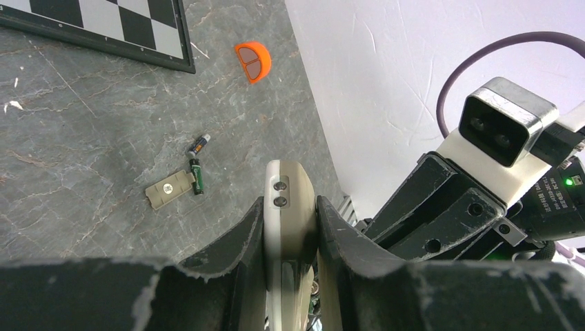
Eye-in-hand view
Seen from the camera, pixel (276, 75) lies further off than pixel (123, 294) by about 22 inches.
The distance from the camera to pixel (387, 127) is 29 inches.
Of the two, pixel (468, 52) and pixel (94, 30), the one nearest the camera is pixel (94, 30).
